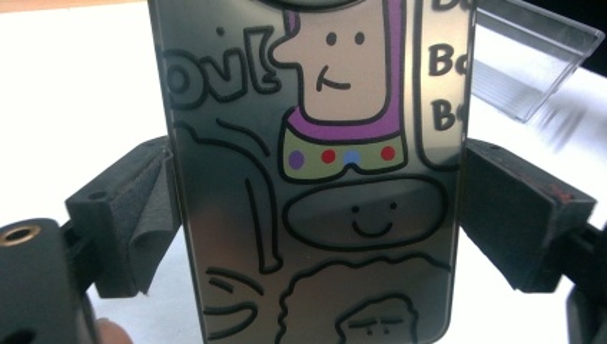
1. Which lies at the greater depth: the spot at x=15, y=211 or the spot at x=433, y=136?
The more distant is the spot at x=15, y=211.
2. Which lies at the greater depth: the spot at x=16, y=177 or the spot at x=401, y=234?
The more distant is the spot at x=16, y=177.
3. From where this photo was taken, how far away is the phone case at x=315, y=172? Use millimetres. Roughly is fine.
The phone case at x=315, y=172 sits about 76 mm away.
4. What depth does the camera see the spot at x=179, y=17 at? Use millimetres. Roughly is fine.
66 mm from the camera.
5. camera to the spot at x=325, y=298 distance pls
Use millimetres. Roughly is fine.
About 85 mm from the camera.
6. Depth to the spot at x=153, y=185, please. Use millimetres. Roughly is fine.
Maybe 74 mm.
